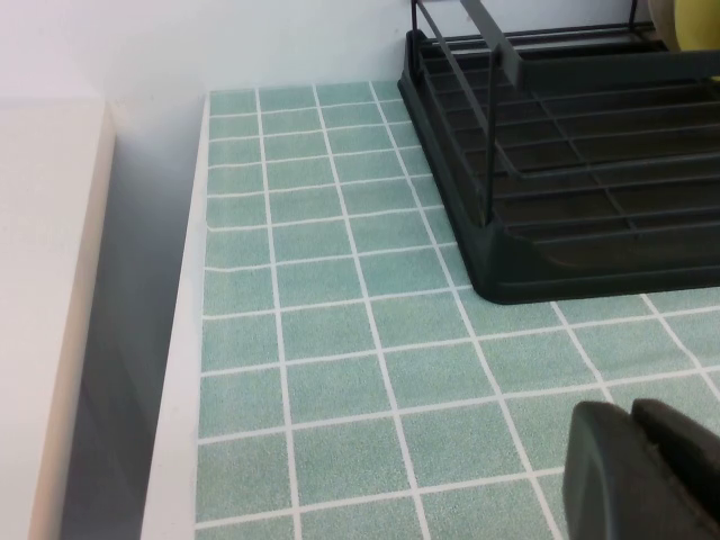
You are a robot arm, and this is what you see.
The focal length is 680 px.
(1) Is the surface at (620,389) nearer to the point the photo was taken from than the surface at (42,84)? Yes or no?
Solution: Yes
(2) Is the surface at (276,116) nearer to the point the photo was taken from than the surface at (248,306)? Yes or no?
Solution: No
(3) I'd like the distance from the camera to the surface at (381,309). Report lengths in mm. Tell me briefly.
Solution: Close to 344 millimeters.
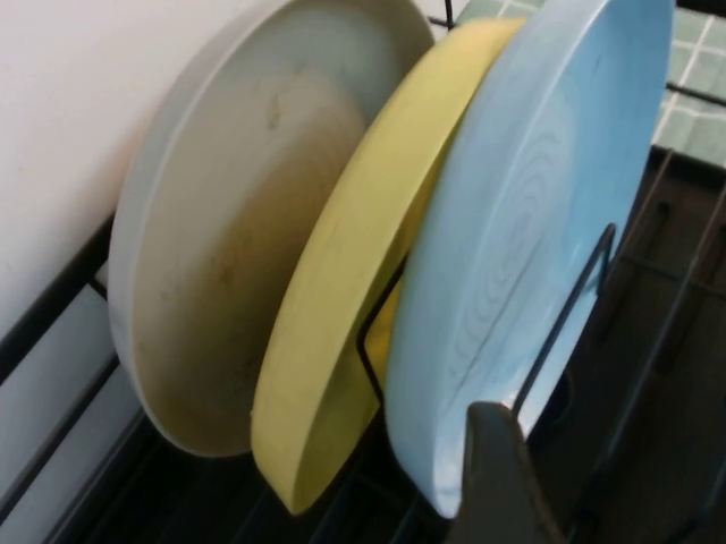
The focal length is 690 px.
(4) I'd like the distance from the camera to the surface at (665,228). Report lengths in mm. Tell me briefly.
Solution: Close to 375 millimeters.
